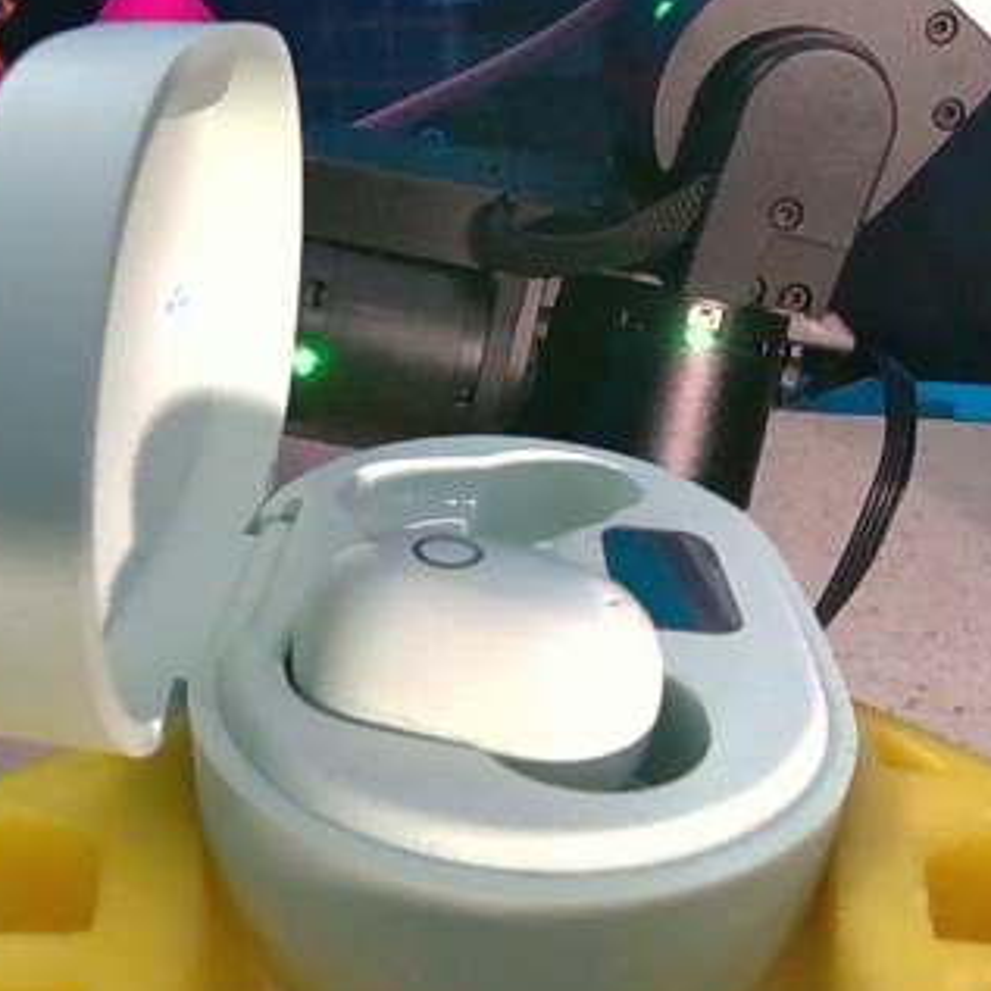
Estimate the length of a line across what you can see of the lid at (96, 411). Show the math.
Actual size ≈ 3.8 cm
Opposite edges: (58, 743), (142, 25)
Size in pixels = sqrt((142 - 58)^2 + (743 - 25)^2) = 723 px
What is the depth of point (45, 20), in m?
0.758
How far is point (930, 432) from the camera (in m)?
0.611
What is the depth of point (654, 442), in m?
0.264
